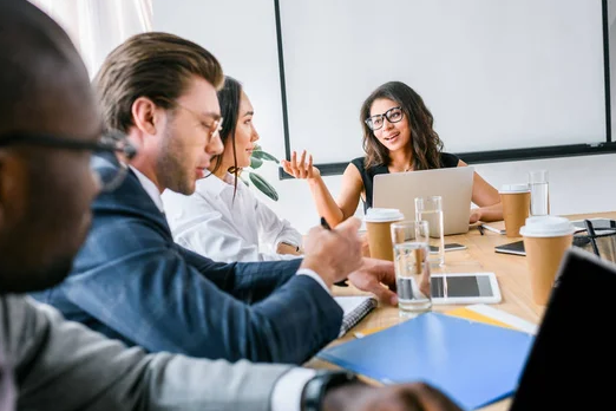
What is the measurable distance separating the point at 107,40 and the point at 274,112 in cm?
109

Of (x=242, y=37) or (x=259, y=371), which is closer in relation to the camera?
(x=259, y=371)

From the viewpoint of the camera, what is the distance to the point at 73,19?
2449 millimetres

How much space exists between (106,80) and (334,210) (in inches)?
64.8

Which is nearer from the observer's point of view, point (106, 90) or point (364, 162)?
point (106, 90)

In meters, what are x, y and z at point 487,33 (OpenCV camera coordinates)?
(1.12, -1.07, 3.30)

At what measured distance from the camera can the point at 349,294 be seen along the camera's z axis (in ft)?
3.90

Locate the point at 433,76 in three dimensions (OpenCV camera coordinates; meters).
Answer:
(0.79, -0.81, 3.35)

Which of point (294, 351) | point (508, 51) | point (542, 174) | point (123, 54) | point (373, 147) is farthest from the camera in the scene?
point (508, 51)

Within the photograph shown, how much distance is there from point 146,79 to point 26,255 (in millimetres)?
693

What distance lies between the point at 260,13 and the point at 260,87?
465mm

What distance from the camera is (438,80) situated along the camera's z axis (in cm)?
335

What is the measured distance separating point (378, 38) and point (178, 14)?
1.28 meters

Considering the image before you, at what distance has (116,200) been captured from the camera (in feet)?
2.74

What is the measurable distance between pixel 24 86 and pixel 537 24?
344 centimetres

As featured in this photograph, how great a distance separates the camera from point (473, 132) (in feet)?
11.1

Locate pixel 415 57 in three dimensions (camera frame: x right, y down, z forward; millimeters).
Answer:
(679, -931, 3334)

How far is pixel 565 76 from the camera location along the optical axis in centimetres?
331

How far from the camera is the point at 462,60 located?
131 inches

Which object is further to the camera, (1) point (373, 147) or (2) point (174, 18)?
(2) point (174, 18)

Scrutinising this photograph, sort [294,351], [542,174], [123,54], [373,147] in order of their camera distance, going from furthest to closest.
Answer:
[373,147] > [542,174] > [123,54] > [294,351]

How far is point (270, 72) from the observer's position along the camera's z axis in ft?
11.1

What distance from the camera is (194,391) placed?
652 millimetres
